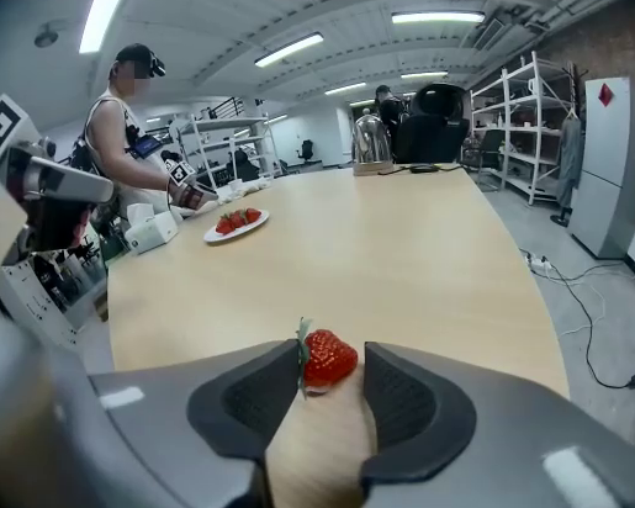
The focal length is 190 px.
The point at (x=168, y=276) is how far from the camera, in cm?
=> 28.5cm
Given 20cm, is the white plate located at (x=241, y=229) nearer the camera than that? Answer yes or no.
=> no
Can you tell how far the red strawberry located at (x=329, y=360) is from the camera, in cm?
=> 10.5cm
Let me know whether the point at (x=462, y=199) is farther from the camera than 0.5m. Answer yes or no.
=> no
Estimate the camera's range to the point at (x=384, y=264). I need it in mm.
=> 191mm
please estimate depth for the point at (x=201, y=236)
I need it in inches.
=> 17.0in
